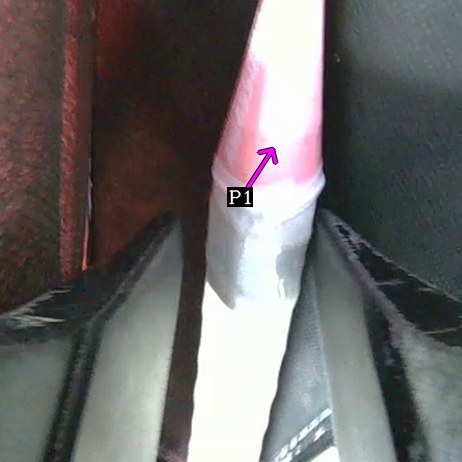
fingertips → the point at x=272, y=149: 41 mm.
